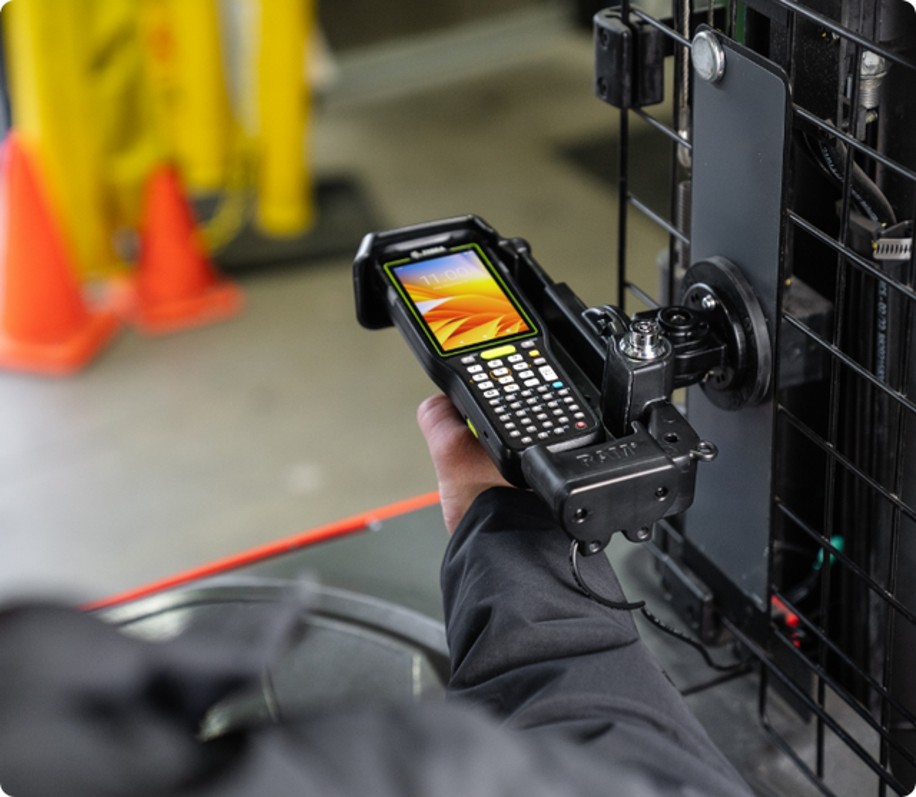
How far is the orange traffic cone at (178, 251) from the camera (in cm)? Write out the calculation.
Endpoints: (153, 174), (228, 316)
True size ≈ 22.6 cm
Apparent size = √((228 − 153)² + (316 − 174)²) = 161 px
Focal length ≈ 2500 px
Distance = focal length × true size ÷ apparent size = 2500 × 22.6 ÷ 161 = 350.9 cm
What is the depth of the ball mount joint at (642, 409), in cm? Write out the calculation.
Endpoints: (736, 266), (557, 522)
True size ≈ 17.2 cm
Apparent size = √((736 − 557)² + (522 − 266)²) = 312 px
Distance = focal length × true size ÷ apparent size = 2500 × 17.2 ÷ 312 = 137.8 cm
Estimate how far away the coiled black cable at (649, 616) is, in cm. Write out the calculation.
Endpoints: (570, 546), (748, 672)
True size ≈ 11.8 cm
Apparent size = √((748 − 570)² + (672 − 546)²) = 218 px
Distance = focal length × true size ÷ apparent size = 2500 × 11.8 ÷ 218 = 135.3 cm
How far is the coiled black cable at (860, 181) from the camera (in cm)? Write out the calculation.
Endpoints: (807, 131), (887, 226)
True size ≈ 6.9 cm
Apparent size = √((887 − 807)² + (226 − 131)²) = 124 px
Distance = focal length × true size ÷ apparent size = 2500 × 6.9 ÷ 124 = 139.1 cm
